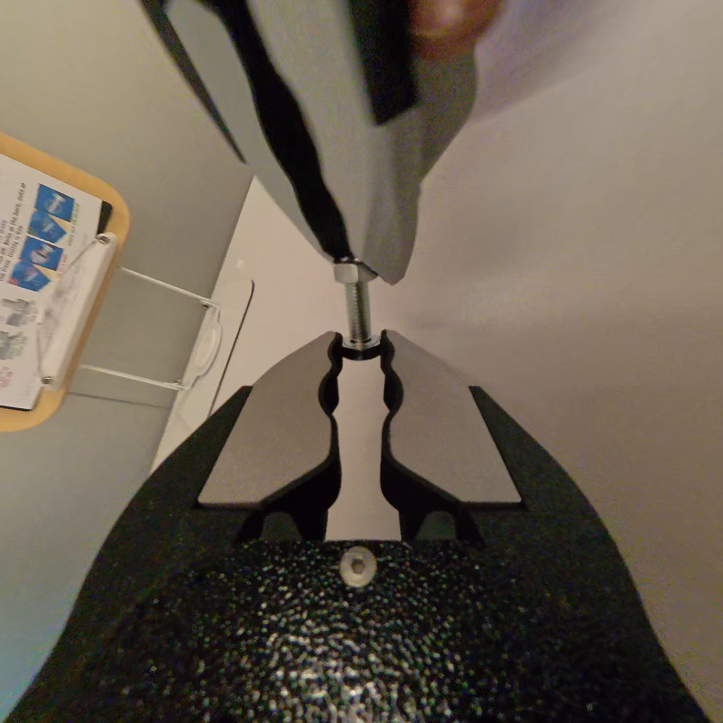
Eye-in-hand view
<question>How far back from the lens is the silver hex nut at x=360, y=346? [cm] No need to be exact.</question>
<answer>13 cm, roughly.</answer>
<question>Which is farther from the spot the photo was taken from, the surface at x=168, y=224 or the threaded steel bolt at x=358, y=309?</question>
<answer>The farther one is the surface at x=168, y=224.</answer>
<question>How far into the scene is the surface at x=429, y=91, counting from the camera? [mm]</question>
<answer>Estimated at 82 mm.</answer>
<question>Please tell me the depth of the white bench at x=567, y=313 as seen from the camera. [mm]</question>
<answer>Around 133 mm.</answer>
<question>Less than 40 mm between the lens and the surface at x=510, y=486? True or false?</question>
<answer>false</answer>
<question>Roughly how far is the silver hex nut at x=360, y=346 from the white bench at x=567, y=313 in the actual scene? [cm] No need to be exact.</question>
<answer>About 9 cm.</answer>
